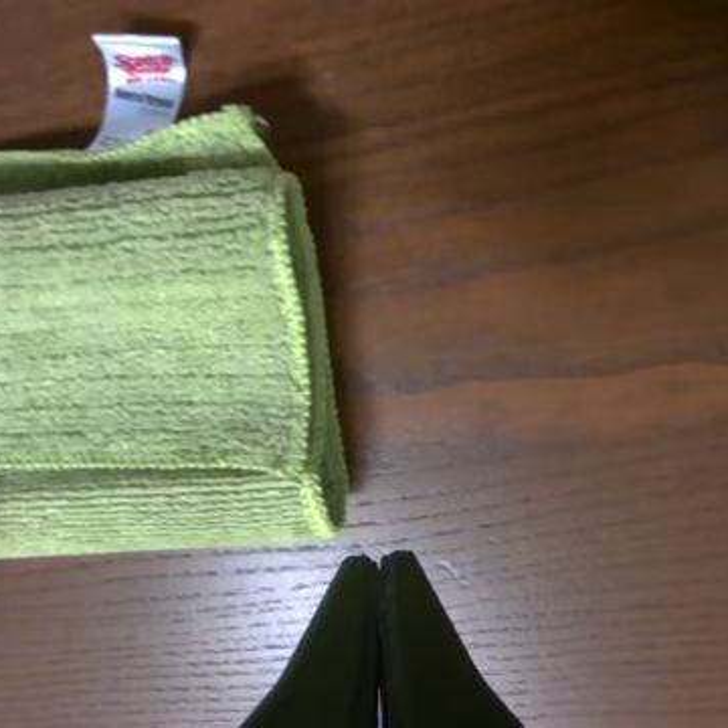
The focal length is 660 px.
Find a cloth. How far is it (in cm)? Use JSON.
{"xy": [13, 346], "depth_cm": 15.9}
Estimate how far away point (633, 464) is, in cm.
16.4
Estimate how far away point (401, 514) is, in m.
0.176
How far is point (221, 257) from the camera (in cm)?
14.2
